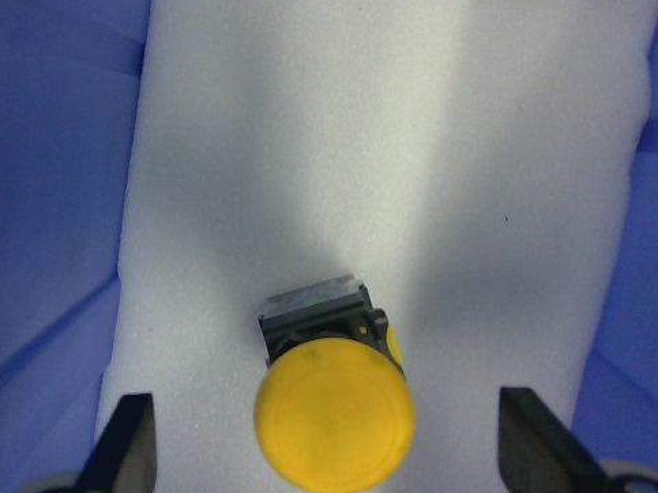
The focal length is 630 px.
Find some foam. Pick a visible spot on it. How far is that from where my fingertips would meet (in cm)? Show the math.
Where the fingertips would meet: at (323, 410), depth ≈ 16.0 cm
Foam: at (399, 104), depth ≈ 20.9 cm
Ahead = object depth − fingertip depth = 20.9 − 16.0 = 4.9 cm
Right of the fingertips ≈ 2.9 cm
Down from the fingertips ≈ -8.4 cm
Total distance = √(ahead² + right² + down²) = √(4.9² + 2.9² + (-8.4)²) = 10.1 cm
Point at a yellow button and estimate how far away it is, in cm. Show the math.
Location: (333, 401)
Edge pixels: (255, 416), (413, 416)
Apparent span = 413 − 255 = 158 px
Real span ≈ 4.0 cm
Distance from the camera = focal length × real span / apparent span = 630 × 4.0 / 158 = 15.9 cm
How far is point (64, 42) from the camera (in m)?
0.15
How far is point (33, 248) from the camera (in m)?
0.15
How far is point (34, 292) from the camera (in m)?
0.15
